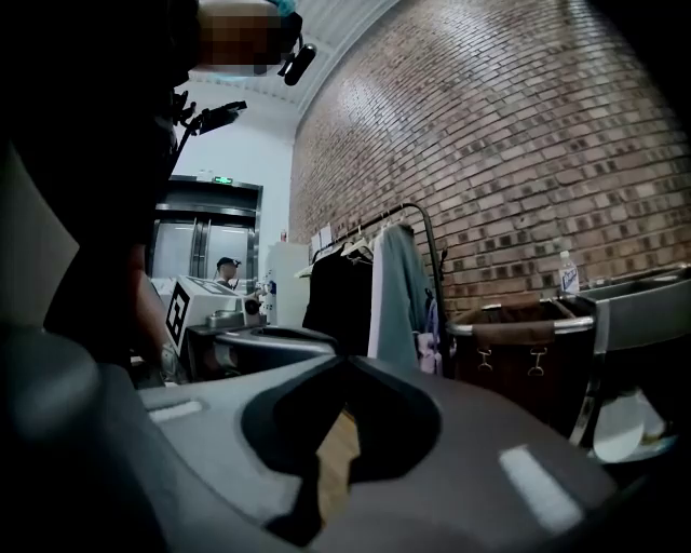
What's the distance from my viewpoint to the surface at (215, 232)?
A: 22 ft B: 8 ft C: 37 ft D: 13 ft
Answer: B
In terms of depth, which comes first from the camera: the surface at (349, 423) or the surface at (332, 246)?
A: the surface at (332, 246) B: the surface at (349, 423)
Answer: B
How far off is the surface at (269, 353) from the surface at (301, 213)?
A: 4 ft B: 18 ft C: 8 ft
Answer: C
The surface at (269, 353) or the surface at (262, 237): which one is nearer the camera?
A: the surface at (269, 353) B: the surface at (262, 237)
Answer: A
